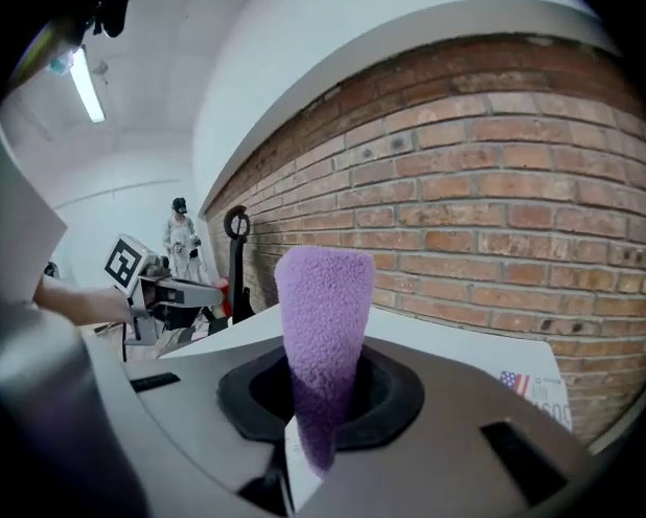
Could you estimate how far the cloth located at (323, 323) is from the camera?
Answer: Around 60 mm.
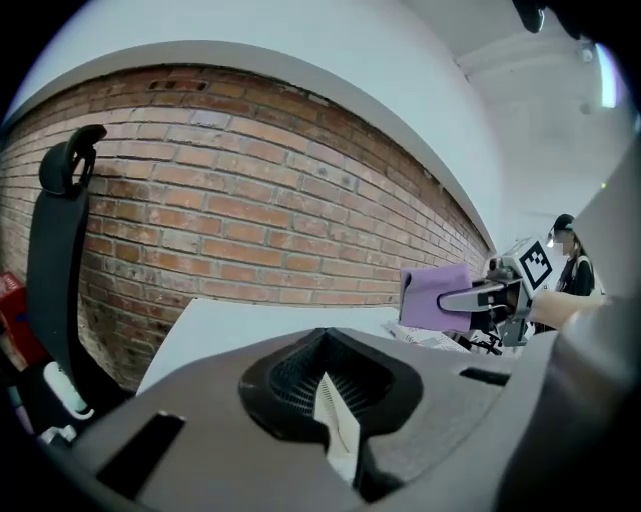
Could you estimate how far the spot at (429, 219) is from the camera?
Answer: Around 701 mm.
